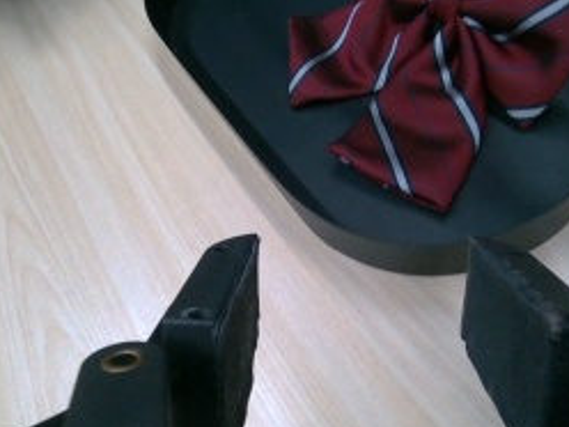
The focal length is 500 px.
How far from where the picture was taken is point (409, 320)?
0.196 metres

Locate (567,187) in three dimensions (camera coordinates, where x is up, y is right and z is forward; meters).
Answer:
(0.011, 0.119, 0.202)

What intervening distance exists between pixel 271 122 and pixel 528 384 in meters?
0.213

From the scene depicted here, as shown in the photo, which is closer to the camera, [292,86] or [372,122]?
[372,122]

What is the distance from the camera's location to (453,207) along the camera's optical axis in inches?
8.39

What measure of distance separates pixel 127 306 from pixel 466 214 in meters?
0.161

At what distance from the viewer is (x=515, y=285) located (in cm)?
7.7

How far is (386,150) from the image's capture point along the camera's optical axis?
229mm

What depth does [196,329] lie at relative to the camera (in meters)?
0.070

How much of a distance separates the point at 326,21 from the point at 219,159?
3.88 inches

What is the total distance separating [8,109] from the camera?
0.344 m

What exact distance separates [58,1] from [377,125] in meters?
0.291

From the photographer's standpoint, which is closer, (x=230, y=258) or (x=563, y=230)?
(x=230, y=258)

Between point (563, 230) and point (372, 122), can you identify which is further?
point (372, 122)

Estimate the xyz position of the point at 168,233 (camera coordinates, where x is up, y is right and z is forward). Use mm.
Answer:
(-10, -57, 253)

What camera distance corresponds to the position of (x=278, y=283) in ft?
0.727

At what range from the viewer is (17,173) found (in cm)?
30.9

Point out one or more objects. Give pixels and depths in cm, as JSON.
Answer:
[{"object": "black oval tray", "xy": [207, 30], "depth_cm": 32.2}]
